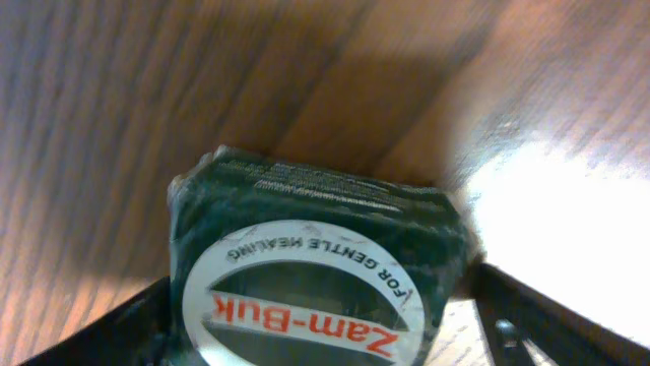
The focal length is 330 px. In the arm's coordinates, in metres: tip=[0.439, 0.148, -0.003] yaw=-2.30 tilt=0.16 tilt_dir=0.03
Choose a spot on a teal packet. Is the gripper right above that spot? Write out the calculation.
Teal packet: pixel (321, 253)
Where the gripper would land: (321, 302)
Error right in the image ≈ 0.002 m
Error up in the image ≈ 0.027 m
Image right, in the arm's axes = (cos(yaw), sin(yaw)) = (cos(-2.30), sin(-2.30)) = (-0.666, -0.746)
Image up, in the arm's axes = (-sin(yaw), cos(yaw)) = (0.746, -0.666)
Move = error right * image right + error up * image up = 0.002 * (-0.666, -0.746) + 0.027 * (0.746, -0.666) = (0.019, -0.019) m
Target = tip + move = (0.439, 0.148) + (0.019, -0.019) = (0.458, 0.129) m
Length of the move = sqrt(0.019^2 + (-0.019)^2) = 0.027 m
Lined up (within 0.02 m)? 0.027 >= 0.02, so no
